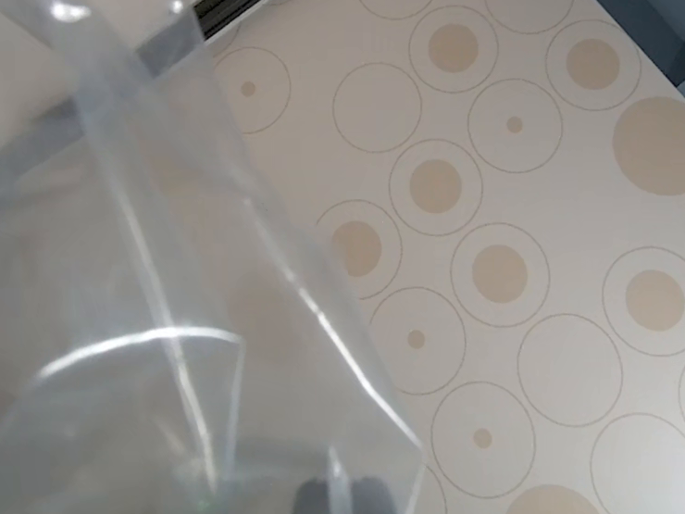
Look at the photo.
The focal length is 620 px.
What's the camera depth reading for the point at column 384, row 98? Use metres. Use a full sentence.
The point at column 384, row 98 is at a depth of 0.716m.
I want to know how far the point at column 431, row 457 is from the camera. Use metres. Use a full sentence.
The camera is separated from the point at column 431, row 457 by 0.681m.
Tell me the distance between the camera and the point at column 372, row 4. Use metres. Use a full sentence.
Along the camera's viewing axis, the point at column 372, row 4 is 0.727m out.
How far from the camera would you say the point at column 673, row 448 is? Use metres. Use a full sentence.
The point at column 673, row 448 has a depth from the camera of 0.655m.
